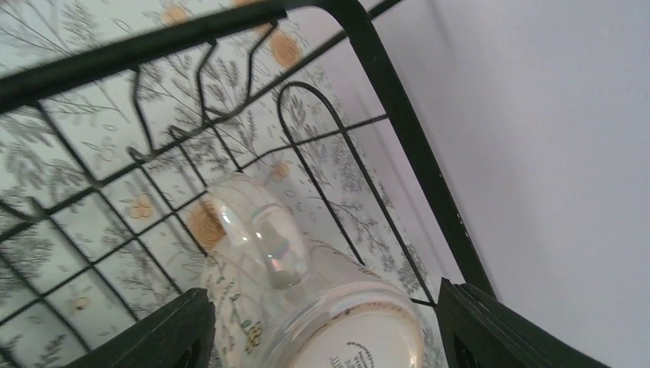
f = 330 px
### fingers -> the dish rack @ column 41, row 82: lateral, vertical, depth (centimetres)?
Left 7.3 cm / up 6.0 cm / forward 1.0 cm

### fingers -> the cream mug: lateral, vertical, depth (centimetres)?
Left 0.7 cm / down 1.3 cm / forward 0.9 cm

